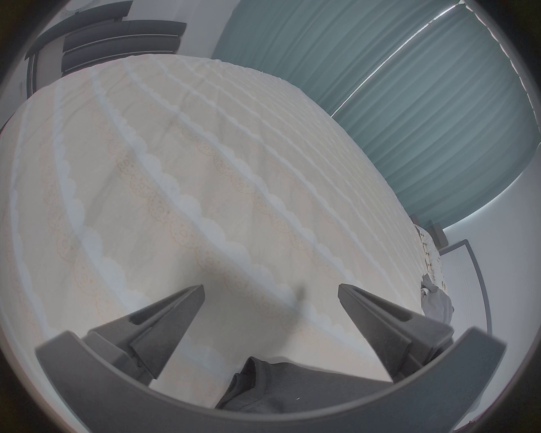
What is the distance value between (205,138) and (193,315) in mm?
182

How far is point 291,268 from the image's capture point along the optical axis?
0.14 m

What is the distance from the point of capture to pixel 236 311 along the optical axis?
9.8 centimetres

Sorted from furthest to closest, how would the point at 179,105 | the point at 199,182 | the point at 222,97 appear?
the point at 222,97 > the point at 179,105 > the point at 199,182

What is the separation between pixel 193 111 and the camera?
0.17m

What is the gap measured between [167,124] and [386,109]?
60.36 inches

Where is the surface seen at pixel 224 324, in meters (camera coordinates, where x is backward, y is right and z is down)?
(-0.089, -0.033, 0.078)

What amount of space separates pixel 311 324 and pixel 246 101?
406 mm

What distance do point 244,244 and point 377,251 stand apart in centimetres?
30.1

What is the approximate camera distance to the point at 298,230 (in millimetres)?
170

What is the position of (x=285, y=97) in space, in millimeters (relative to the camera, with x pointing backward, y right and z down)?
(-475, 61, -465)

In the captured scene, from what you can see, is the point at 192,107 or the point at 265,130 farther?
the point at 265,130

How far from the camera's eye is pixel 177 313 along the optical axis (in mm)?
59

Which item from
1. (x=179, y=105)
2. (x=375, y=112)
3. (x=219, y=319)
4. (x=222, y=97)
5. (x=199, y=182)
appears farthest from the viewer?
(x=375, y=112)

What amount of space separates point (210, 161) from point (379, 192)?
664 mm

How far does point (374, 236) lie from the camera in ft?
0.95

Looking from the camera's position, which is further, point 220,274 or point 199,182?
point 199,182

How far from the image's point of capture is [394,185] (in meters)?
1.17

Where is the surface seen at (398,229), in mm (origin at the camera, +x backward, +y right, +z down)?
(-475, 521, 54)

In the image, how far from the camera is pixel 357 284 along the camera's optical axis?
185mm

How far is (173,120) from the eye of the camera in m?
0.14

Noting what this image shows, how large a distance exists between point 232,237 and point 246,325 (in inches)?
2.84

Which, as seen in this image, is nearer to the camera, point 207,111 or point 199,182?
point 199,182
